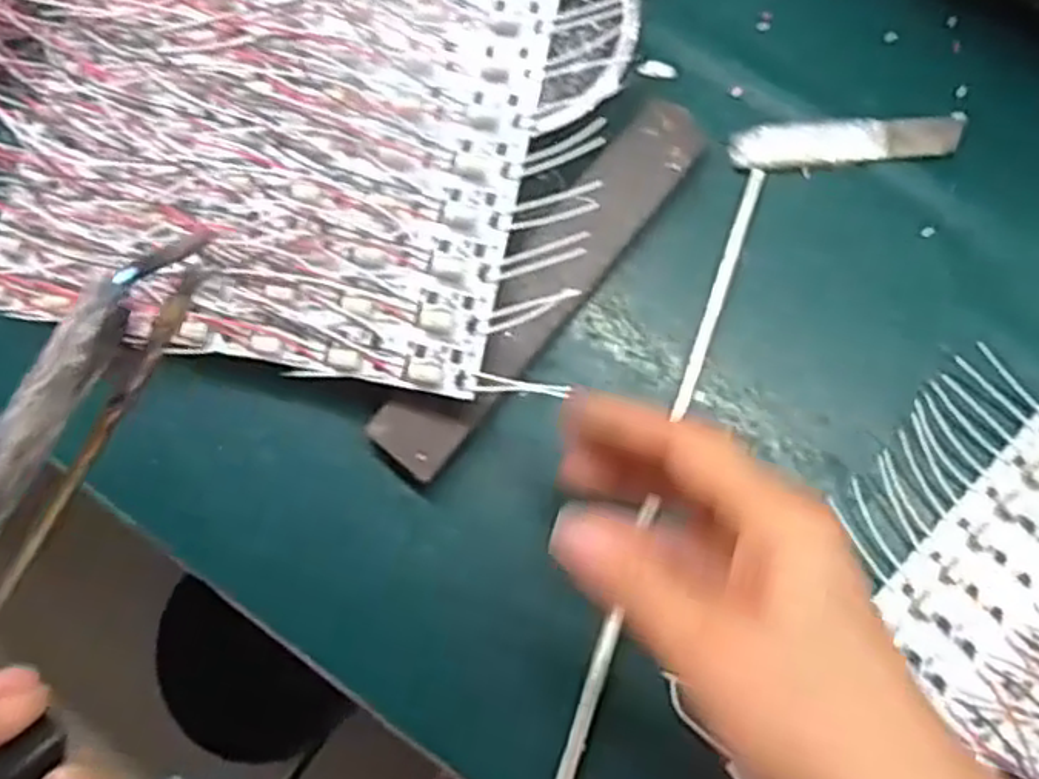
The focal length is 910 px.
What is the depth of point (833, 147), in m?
0.412
